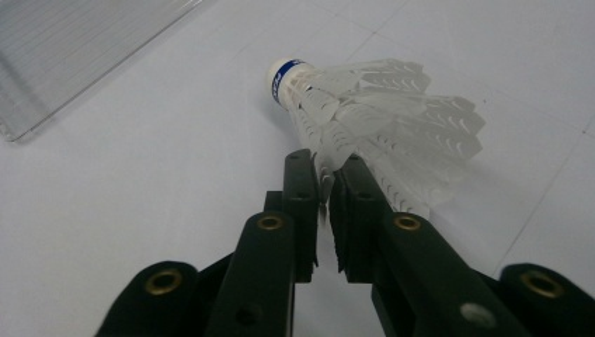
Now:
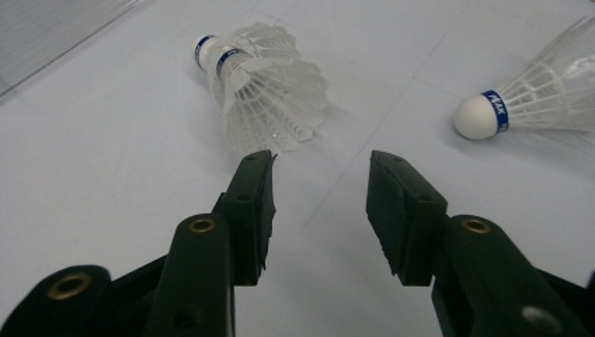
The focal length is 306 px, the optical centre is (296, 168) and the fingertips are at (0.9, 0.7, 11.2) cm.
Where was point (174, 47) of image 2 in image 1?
[240, 65]
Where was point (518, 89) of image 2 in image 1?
out of view
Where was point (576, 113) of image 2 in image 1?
out of view
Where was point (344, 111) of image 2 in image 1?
[482, 176]
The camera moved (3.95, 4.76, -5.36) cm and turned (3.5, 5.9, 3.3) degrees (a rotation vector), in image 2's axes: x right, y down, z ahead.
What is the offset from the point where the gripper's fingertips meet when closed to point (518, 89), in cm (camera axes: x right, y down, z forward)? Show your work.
Same point in image 1: out of view, so can't triangulate
Estimated depth: about 16.4 cm
Right of the camera = (x - centre x) * depth / focal length = (518 - 296) * 16.4 / 306 = 11.9 cm
Down from the camera = (y - centre y) * depth / focal length = (89 - 168) * 16.4 / 306 = -4.2 cm
Offset = (right, down, depth) - fingertips = (11.9, -4.2, 16.4) - (0.9, 0.7, 11.2) = (11.0, -4.9, 5.2) cm
Would closing now pinch that exact spot? no
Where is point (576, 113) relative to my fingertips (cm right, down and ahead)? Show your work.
Same point in image 1: out of view, so can't triangulate
Estimated depth: about 15.6 cm
Right of the camera = (x - centre x) * depth / focal length = (576 - 296) * 15.6 / 306 = 14.3 cm
Down from the camera = (y - centre y) * depth / focal length = (113 - 168) * 15.6 / 306 = -2.8 cm
Offset = (right, down, depth) - fingertips = (14.3, -2.8, 15.6) - (0.9, 0.7, 11.2) = (13.4, -3.5, 4.4) cm
Would closing now pinch that exact spot? no
